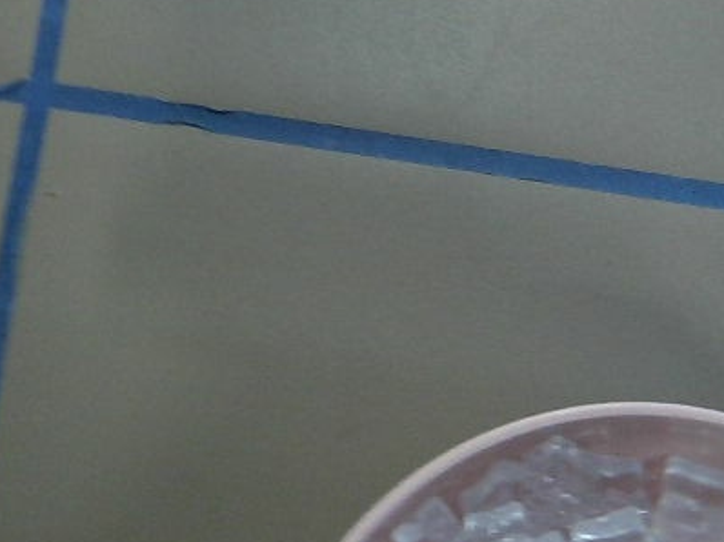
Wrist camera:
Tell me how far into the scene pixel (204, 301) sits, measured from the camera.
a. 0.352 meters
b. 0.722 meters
a. 0.352 meters
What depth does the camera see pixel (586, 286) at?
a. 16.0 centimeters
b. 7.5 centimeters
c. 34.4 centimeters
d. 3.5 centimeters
c. 34.4 centimeters
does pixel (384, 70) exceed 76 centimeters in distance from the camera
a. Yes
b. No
b. No
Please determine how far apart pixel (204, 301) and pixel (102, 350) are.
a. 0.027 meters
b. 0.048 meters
b. 0.048 meters
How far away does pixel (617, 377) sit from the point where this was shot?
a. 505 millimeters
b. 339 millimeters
b. 339 millimeters
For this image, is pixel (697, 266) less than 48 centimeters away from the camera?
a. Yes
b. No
a. Yes
